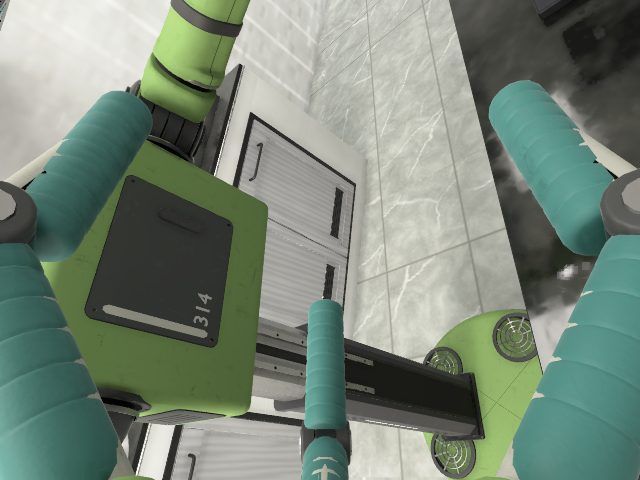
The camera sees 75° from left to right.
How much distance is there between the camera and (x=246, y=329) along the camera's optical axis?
47.1 centimetres

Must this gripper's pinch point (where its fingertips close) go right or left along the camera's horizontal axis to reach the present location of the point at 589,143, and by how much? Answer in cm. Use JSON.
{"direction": "right", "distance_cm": 5.1}

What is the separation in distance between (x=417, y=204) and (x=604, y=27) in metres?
1.308

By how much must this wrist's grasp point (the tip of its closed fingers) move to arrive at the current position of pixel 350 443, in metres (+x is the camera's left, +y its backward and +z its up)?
(-0.009, -0.006, -0.080)

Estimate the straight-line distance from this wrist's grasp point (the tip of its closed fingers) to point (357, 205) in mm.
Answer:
2035

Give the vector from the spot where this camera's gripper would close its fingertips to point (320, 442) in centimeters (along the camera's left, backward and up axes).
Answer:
(0.0, -0.1, -7.7)

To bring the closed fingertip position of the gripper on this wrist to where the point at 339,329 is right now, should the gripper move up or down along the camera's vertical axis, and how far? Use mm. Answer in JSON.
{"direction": "down", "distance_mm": 48}

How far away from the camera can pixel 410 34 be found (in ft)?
8.061

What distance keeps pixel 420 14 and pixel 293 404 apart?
95.77 inches

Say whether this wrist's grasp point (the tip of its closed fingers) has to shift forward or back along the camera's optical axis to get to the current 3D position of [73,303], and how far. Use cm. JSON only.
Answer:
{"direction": "forward", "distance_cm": 22.4}

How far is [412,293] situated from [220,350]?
4.635 feet

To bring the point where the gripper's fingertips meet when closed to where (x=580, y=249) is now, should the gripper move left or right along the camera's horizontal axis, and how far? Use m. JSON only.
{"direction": "right", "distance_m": 0.046}

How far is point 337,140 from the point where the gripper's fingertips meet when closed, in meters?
2.083

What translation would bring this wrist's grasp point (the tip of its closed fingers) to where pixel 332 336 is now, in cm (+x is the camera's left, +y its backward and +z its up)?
(-0.4, -2.4, -4.9)

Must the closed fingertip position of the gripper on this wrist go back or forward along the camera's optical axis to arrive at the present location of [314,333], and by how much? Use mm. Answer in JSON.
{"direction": "forward", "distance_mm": 26}

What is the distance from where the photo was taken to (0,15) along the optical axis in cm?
136.1

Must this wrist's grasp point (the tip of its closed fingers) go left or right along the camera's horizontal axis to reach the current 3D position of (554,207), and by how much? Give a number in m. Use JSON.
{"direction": "right", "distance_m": 0.043}

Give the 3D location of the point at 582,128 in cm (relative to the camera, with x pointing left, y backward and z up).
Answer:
(-37.1, -59.0, 15.7)

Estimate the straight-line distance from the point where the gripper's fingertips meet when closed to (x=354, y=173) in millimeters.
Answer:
2097

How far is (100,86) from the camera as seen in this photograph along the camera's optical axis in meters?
1.974
